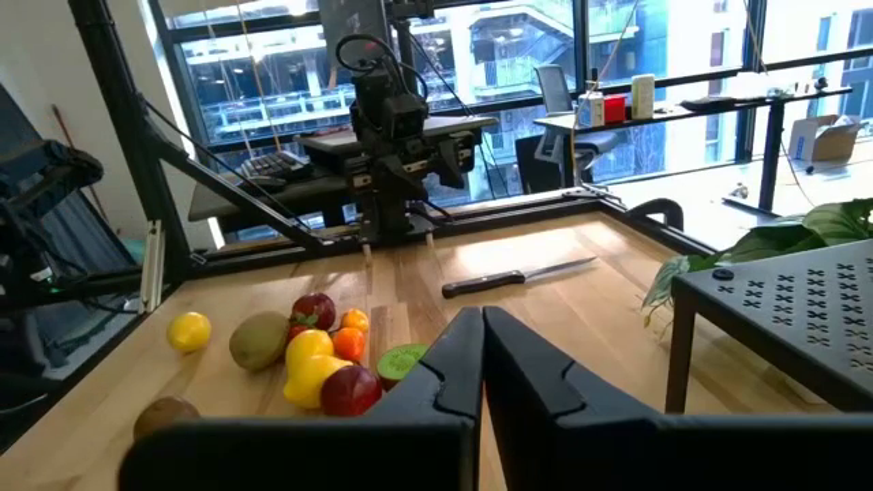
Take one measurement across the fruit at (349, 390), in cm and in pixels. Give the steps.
Actual size ≈ 4.6 cm
Edge pixels: (321, 390), (381, 390)
Size in the image = 381 - 321 = 60 px
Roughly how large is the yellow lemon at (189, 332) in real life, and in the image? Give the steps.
Actual size ≈ 4.2 cm
Edge pixels: (183, 314), (195, 349)
Size in the image = √((195 - 183)² + (349 - 314)²) = 37 px
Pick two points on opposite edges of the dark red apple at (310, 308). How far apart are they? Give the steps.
Actual size ≈ 4.4 cm
Edge pixels: (294, 304), (334, 314)
Size in the image = √((334 - 294)² + (314 - 304)²) = 41 px
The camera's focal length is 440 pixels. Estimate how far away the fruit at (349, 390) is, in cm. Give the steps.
Distance from the camera = focal length · actual size / size in the image = 440 · 4.6 / 60 = 33.7 cm
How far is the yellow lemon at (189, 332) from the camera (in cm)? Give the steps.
Distance from the camera = focal length · actual size / size in the image = 440 · 4.2 / 37 = 49.9 cm
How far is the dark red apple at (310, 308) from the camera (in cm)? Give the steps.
Distance from the camera = focal length · actual size / size in the image = 440 · 4.4 / 41 = 47.2 cm
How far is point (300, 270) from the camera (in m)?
0.705
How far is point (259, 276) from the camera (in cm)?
70.1
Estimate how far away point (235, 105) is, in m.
3.459
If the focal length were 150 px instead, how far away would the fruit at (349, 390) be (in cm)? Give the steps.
Distance from the camera = focal length · actual size / size in the image = 150 · 4.6 / 60 = 11.5 cm
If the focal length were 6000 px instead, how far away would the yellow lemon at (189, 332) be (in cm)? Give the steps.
Distance from the camera = focal length · actual size / size in the image = 6000 · 4.2 / 37 = 681.1 cm
